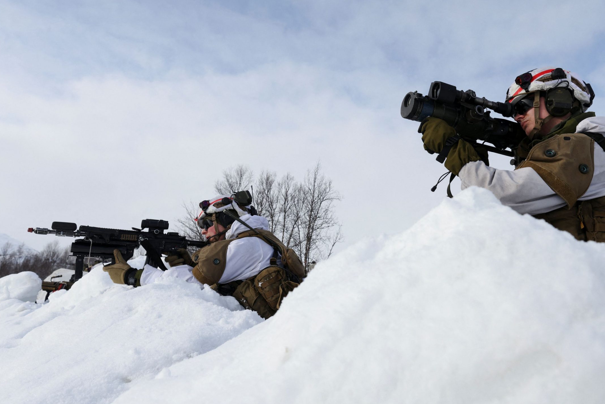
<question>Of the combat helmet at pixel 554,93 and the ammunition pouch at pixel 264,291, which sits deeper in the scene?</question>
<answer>ammunition pouch</answer>
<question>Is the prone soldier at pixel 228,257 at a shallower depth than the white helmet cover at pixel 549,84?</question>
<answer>no</answer>
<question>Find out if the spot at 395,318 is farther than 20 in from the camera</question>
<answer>yes</answer>
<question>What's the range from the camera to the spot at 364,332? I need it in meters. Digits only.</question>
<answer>0.746</answer>
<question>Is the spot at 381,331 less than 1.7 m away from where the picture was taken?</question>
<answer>yes</answer>
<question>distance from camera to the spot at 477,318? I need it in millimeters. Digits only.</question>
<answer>713</answer>
